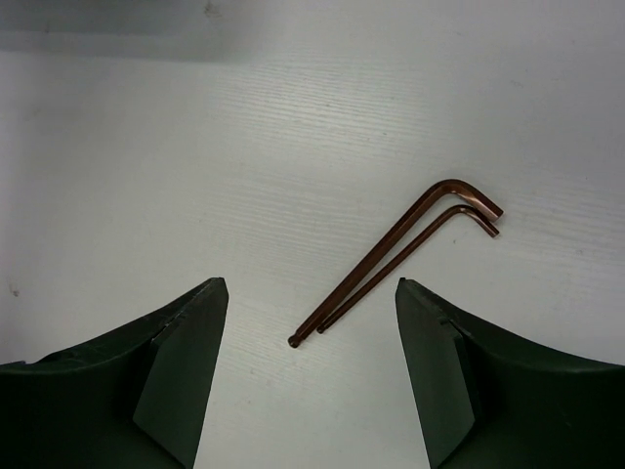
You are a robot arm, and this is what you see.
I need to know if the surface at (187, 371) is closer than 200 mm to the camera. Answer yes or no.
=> Yes
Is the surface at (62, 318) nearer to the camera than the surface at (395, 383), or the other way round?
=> The surface at (395, 383)
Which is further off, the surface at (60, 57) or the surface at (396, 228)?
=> The surface at (60, 57)
